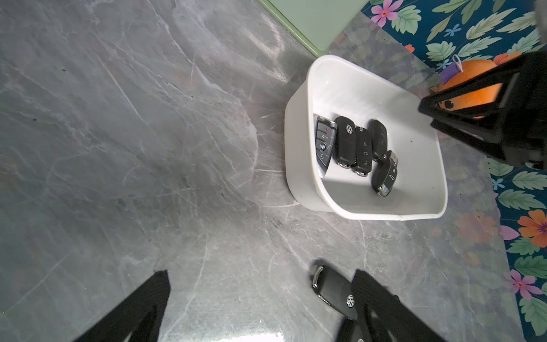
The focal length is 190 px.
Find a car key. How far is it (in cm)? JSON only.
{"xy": [344, 145], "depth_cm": 25.8}
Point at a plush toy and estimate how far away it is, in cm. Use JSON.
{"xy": [460, 71], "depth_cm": 39.7}
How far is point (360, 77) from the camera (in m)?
0.230
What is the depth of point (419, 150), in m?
0.295
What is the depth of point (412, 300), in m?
0.290
